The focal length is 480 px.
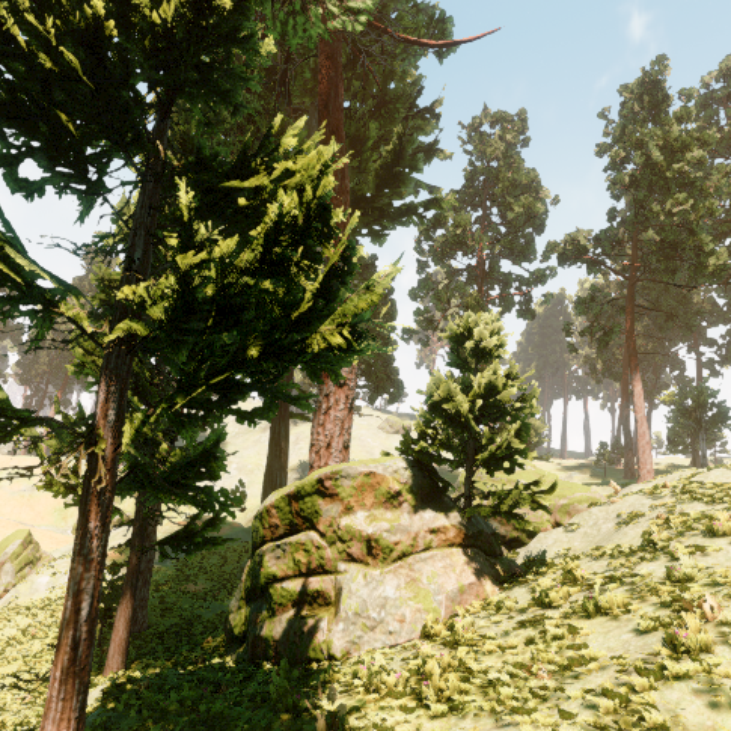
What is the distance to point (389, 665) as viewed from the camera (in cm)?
994

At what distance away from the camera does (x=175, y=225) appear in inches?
354

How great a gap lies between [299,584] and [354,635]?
2.49m

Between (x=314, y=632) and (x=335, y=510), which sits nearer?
(x=314, y=632)

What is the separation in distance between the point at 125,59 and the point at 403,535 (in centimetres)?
1224

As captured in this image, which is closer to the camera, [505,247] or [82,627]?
[82,627]

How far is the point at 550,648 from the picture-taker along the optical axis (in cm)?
833

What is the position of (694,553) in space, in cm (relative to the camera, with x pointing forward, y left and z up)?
(1032, -675, -392)

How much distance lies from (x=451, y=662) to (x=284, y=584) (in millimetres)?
6529

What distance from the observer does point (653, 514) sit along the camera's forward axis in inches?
581

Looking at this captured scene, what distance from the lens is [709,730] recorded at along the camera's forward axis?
18.1ft

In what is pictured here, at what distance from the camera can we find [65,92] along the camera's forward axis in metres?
7.51

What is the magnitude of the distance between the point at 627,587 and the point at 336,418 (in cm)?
1094

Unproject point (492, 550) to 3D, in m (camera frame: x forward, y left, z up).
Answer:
(15.22, -3.92, -5.85)

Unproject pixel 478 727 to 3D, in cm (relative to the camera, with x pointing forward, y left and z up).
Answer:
(664, -155, -505)

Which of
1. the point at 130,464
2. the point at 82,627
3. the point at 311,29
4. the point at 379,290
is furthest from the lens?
the point at 311,29

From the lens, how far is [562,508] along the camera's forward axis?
743 inches

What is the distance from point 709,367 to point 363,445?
46.7m

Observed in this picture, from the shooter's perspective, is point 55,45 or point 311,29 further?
point 311,29

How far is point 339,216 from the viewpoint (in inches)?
284

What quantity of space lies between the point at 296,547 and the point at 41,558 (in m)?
27.8

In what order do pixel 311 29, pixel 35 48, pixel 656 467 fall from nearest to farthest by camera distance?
pixel 35 48 → pixel 311 29 → pixel 656 467

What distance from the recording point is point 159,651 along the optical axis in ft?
60.7
